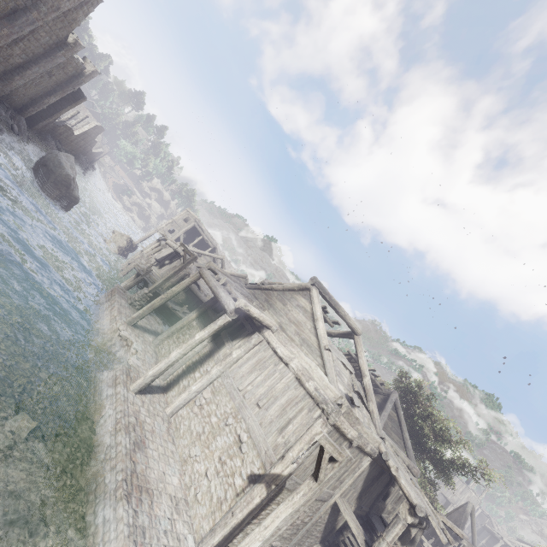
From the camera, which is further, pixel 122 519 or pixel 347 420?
pixel 347 420

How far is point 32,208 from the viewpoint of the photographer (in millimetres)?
18906

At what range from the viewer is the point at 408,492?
1047 cm

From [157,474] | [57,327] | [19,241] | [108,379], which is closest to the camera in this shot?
[157,474]

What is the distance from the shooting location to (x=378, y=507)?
15383mm

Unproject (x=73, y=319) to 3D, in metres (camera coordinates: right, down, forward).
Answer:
(-9.54, 2.18, 13.02)

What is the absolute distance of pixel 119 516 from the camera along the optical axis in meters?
6.46

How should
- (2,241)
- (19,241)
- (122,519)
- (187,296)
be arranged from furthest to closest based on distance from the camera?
(187,296)
(19,241)
(2,241)
(122,519)

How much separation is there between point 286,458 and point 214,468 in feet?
8.98

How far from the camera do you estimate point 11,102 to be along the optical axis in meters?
25.7

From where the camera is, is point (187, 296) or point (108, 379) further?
point (187, 296)

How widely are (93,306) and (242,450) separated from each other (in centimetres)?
1215

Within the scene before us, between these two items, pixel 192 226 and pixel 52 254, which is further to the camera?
pixel 192 226

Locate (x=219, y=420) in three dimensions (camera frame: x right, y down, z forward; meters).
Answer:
(-2.08, 5.62, 10.49)

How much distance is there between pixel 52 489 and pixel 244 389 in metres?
6.03

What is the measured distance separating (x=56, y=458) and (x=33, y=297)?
24.4 feet

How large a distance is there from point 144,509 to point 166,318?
17.8 m

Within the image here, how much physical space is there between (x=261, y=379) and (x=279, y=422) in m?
1.92

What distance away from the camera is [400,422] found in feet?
64.2

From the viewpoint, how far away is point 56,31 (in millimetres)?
22062

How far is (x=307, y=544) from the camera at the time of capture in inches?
467

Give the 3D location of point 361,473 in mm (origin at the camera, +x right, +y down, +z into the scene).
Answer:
(3839, 8745, 11984)

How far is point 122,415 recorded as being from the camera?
8.81 m
